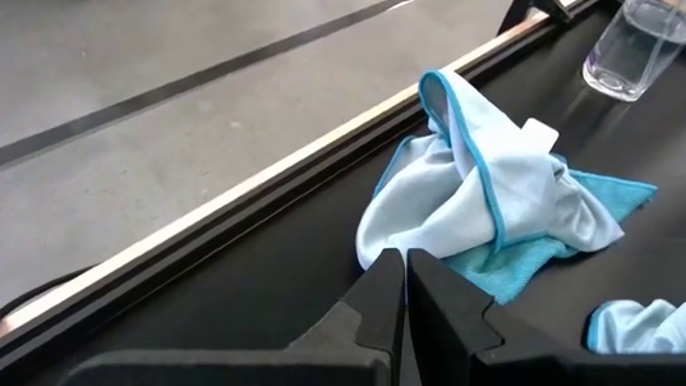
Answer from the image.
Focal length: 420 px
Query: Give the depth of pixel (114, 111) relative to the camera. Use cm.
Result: roughly 151.7 centimeters
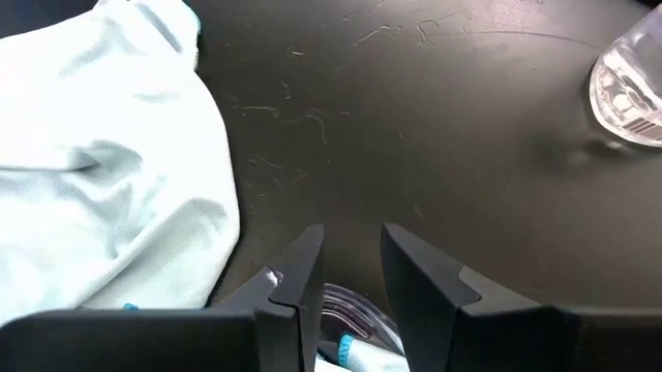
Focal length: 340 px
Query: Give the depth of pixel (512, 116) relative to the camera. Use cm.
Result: roughly 23.9 centimeters
